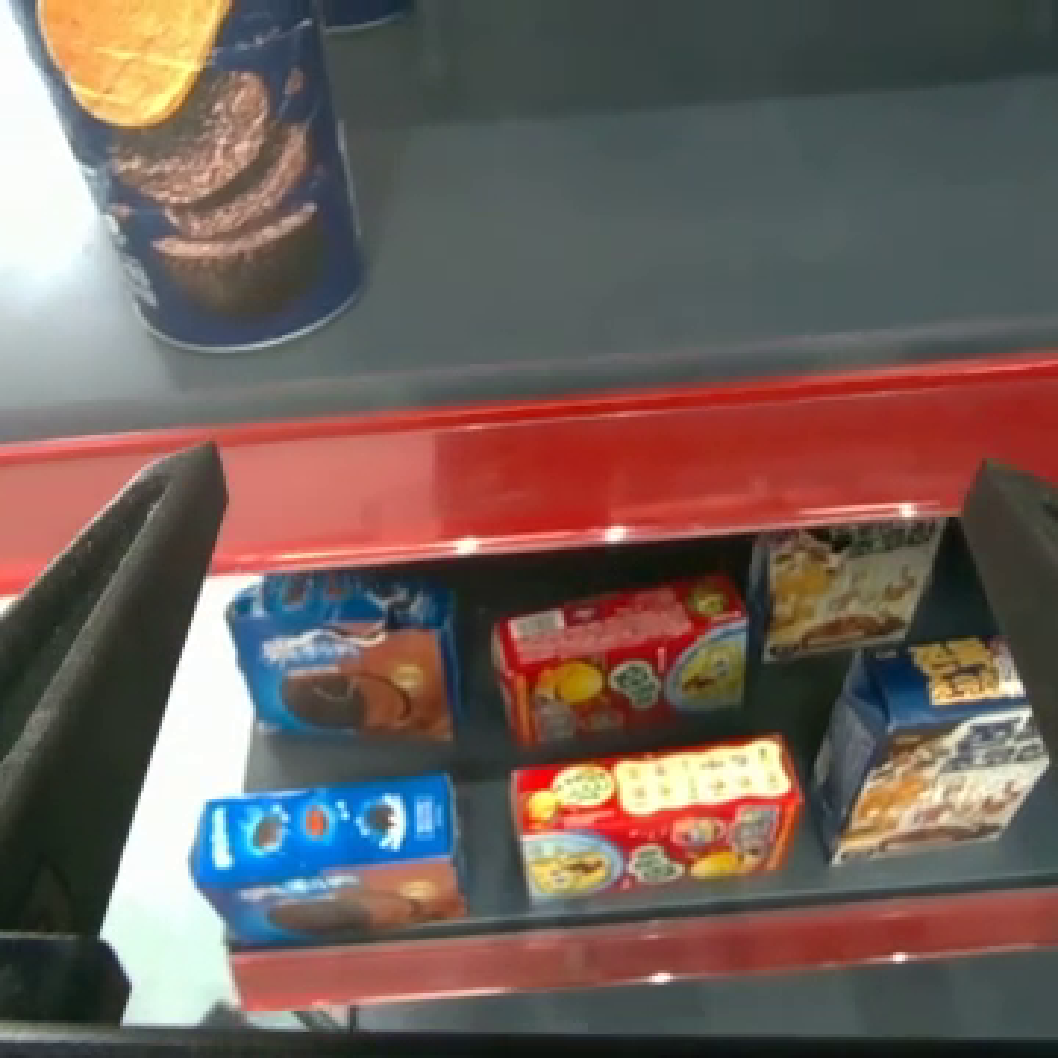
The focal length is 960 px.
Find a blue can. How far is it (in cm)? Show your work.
Pixel: (204, 148)
Opposite edges: (89, 182), (339, 141)
Size in the image = √((339 - 89)² + (182 - 141)²) = 253 px
Physical size ≈ 5.6 cm
Depth = focal length · physical size / size in the image = 960 · 5.6 / 253 = 21.2 cm
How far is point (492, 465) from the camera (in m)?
0.233
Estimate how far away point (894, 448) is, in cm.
23.6
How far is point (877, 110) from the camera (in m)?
0.312
